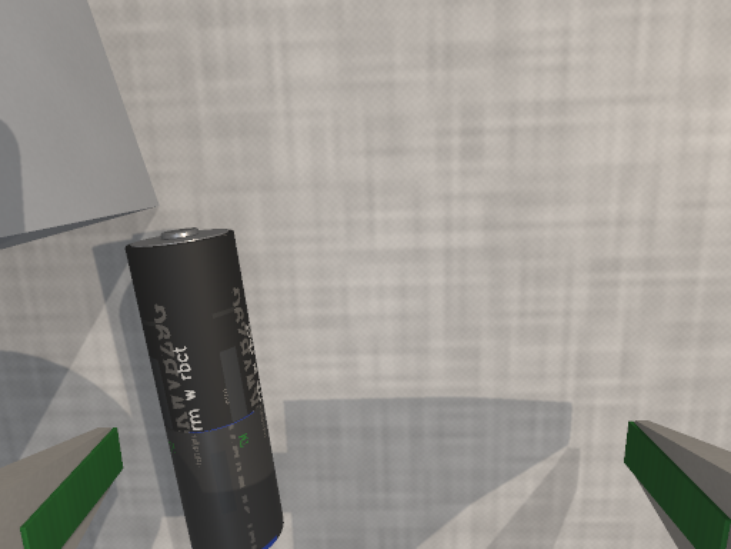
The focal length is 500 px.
the battery L-R distance from jaws:
Left by 32mm
forward distance from the gripper tips along the gripper's pointing direction to the point at 117,265:
17mm
pre-approach fingertip alignment for the point at 117,265:
Left by 58mm, up by 35mm
the point at 651,59 offset left or right of the gripper:
Right by 55mm
